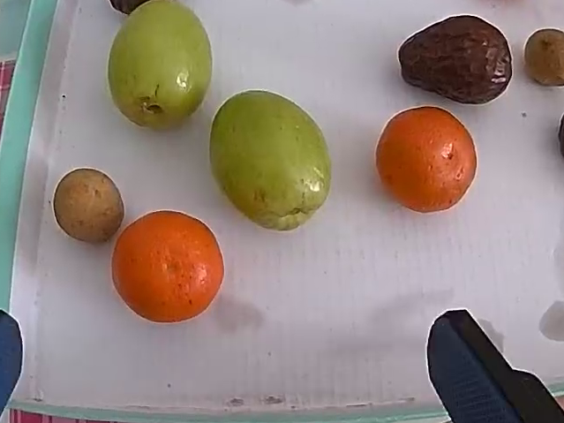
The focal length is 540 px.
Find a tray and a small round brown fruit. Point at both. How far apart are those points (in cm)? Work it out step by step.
Tray: at (323, 311), depth: about 17.7 cm
Small round brown fruit: at (88, 207), depth: about 17.9 cm
Offset in the image plane: about 8.7 cm
Depth offset = 17.9 - 17.7 = 0.2 cm
Distance = sqrt(offset in the image plane^2 + depth offset^2) = sqrt(8.7^2 + 0.2^2) = 8.7 cm
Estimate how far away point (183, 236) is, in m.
0.165
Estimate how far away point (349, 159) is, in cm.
19.7
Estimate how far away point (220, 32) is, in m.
0.228
